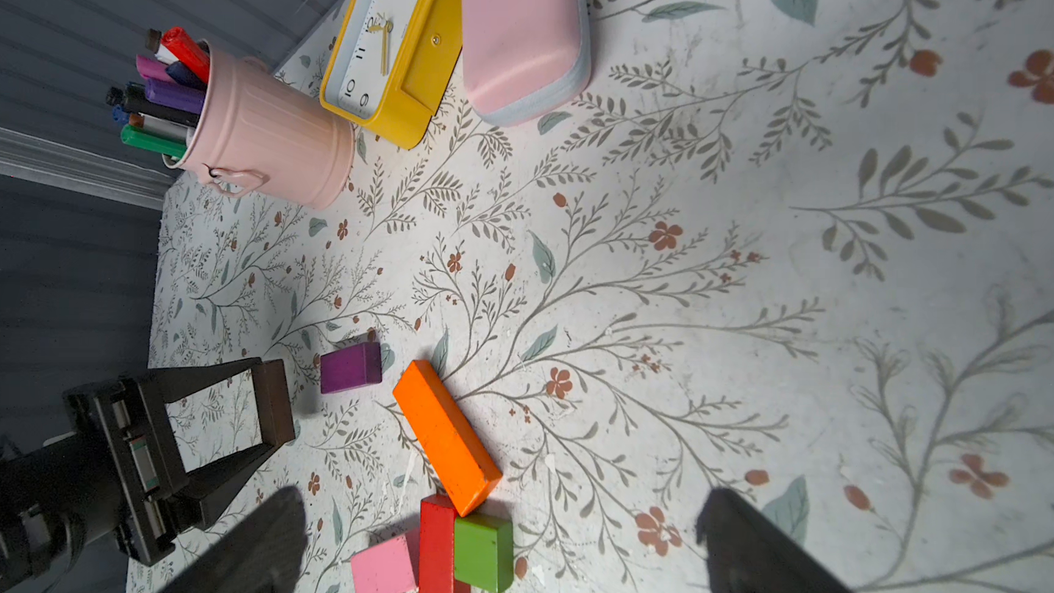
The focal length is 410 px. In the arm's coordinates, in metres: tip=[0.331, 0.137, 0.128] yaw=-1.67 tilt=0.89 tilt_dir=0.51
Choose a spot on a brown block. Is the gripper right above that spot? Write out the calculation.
Brown block: at (274, 402)
Going straight down, the gripper lands at: (661, 446)
Error right in the image ≈ -0.267 m
Error up in the image ≈ 0.010 m
Image right, in the arm's axes = (cos(yaw), sin(yaw)) = (cos(-1.67), sin(-1.67)) = (-0.099, -0.995)
Image up, in the arm's axes = (-sin(yaw), cos(yaw)) = (0.995, -0.099)
Move = error right * image right + error up * image up = -0.267 * (-0.099, -0.995) + 0.010 * (0.995, -0.099) = (0.036, 0.265) m
New position = tip + move = (0.331, 0.137) + (0.036, 0.265) = (0.367, 0.402) m
Distance to move = sqrt(0.036^2 + 0.265^2) = 0.267 m
Lined up (within 0.02 m)? 0.267 >= 0.02, so no
